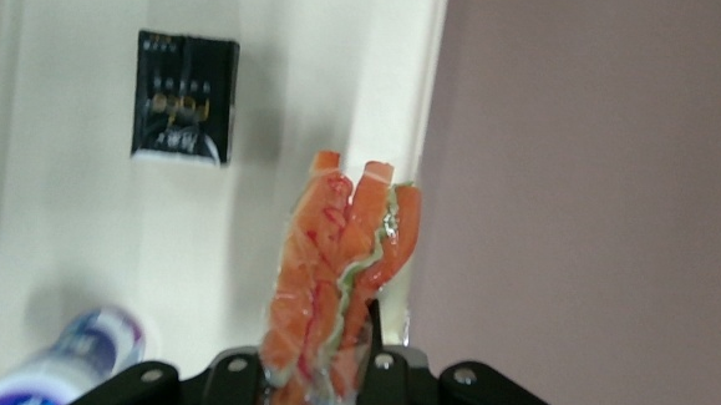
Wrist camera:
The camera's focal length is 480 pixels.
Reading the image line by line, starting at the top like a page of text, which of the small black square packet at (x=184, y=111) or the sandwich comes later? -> the sandwich
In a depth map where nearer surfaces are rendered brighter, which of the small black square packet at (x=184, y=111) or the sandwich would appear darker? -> the small black square packet
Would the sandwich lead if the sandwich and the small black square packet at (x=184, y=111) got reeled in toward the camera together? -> yes
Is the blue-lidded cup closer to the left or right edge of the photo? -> left
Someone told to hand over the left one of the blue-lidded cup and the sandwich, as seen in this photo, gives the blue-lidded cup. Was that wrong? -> no
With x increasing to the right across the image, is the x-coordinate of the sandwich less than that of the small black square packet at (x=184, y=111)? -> no
